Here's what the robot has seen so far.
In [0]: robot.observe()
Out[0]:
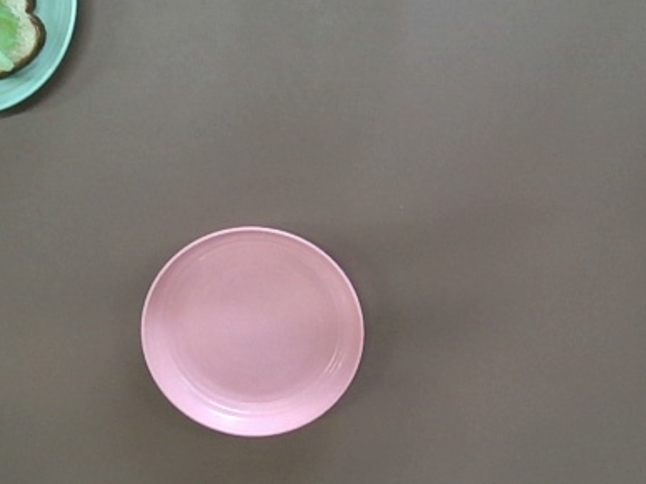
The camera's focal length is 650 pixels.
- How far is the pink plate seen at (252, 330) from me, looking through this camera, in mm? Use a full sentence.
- From the look of it, the pink plate seen at (252, 330) is 601 mm from the camera.
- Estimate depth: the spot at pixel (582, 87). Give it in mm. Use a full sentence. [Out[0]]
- In camera coordinates, the spot at pixel (582, 87) has a depth of 564 mm.
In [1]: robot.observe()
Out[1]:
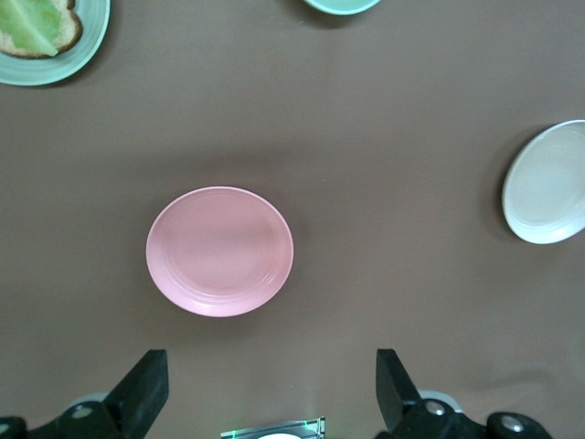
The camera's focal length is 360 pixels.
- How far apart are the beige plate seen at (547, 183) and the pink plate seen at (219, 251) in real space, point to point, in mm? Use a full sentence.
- A string stretched from the beige plate seen at (547, 183) to the pink plate seen at (219, 251) would measure 522 mm.
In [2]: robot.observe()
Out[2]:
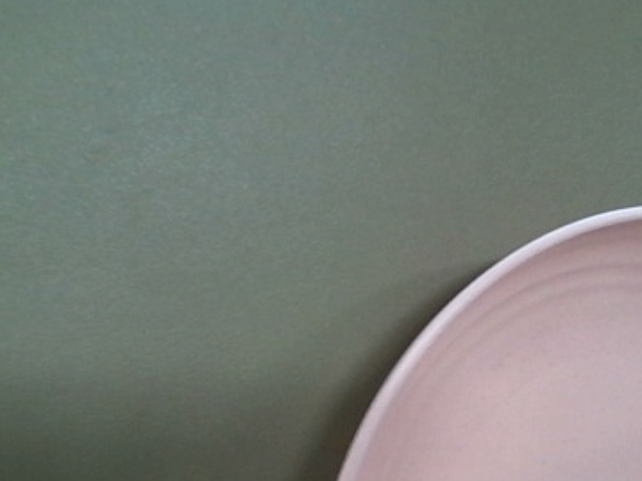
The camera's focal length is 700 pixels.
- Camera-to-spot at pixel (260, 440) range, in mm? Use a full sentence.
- In this image, the depth of the spot at pixel (260, 440) is roughly 168 mm.
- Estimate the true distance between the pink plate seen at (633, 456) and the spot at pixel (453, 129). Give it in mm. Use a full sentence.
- The direct distance between the pink plate seen at (633, 456) and the spot at pixel (453, 129) works out to 108 mm.
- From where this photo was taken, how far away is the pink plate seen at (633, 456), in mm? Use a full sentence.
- The distance between the lens and the pink plate seen at (633, 456) is 197 mm.
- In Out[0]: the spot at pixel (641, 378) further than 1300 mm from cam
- no
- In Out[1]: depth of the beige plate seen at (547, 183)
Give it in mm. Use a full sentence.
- The beige plate seen at (547, 183) lies at roughly 558 mm from the camera.
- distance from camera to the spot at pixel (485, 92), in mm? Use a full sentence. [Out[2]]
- The estimated depth of the spot at pixel (485, 92) from the camera is 195 mm.
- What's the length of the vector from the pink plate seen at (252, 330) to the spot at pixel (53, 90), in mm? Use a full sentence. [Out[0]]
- Between the pink plate seen at (252, 330) and the spot at pixel (53, 90), the distance is 269 mm.
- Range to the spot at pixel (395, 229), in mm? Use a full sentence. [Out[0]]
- The distance from the camera to the spot at pixel (395, 229) is 587 mm.
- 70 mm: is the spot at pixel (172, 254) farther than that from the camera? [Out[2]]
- yes
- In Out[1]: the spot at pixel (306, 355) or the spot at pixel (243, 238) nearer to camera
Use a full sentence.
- Of the spot at pixel (306, 355) and the spot at pixel (243, 238), the camera is closer to the spot at pixel (243, 238).
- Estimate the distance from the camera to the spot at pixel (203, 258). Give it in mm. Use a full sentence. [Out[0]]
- From the lens, the spot at pixel (203, 258) is about 583 mm away.
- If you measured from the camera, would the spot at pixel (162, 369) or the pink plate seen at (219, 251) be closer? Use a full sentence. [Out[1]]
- Of the spot at pixel (162, 369) and the pink plate seen at (219, 251), the shallower in depth is the spot at pixel (162, 369).
